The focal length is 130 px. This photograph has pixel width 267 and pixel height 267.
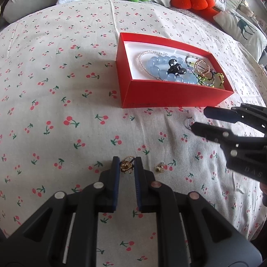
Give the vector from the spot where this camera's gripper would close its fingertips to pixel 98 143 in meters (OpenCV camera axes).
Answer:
(-0.029, -0.019, 0.001)

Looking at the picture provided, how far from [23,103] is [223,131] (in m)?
0.255

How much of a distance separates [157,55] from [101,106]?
111 millimetres

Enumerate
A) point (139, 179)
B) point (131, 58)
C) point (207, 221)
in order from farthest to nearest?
point (131, 58), point (139, 179), point (207, 221)

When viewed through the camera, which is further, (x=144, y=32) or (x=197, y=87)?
(x=144, y=32)

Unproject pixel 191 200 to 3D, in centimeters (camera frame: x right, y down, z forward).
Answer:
(3.6, 4.1, 6.4)

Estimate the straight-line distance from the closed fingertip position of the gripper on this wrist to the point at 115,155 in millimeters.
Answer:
13

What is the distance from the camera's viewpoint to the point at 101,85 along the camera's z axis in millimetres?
159

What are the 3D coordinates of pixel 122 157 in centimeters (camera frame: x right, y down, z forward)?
(-1.1, 2.6, 13.4)

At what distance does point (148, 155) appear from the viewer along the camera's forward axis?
0.470 feet

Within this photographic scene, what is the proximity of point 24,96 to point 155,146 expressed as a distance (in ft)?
0.656

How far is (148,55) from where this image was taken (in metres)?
0.152

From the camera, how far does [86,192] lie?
0.069 m

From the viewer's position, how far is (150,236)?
107mm

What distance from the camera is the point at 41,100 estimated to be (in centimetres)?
13.1

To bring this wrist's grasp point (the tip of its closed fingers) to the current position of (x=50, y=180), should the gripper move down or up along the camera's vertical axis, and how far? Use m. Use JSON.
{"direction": "down", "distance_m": 0.021}

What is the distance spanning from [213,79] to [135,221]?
0.230 meters

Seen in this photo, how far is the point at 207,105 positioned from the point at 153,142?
0.419 ft

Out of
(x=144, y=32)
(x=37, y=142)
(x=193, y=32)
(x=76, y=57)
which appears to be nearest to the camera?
(x=37, y=142)

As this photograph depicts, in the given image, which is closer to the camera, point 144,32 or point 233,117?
point 233,117

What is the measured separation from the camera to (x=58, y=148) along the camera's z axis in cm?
11.9

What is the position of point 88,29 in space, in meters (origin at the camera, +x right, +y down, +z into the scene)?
(-0.099, -0.234, 0.199)

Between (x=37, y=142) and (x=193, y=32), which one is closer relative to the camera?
(x=37, y=142)

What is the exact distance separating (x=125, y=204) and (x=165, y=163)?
0.067 m

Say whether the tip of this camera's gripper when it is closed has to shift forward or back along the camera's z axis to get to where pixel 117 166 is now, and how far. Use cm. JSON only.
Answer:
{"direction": "back", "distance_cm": 2.7}

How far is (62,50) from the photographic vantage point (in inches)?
6.46

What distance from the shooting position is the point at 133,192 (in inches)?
4.95
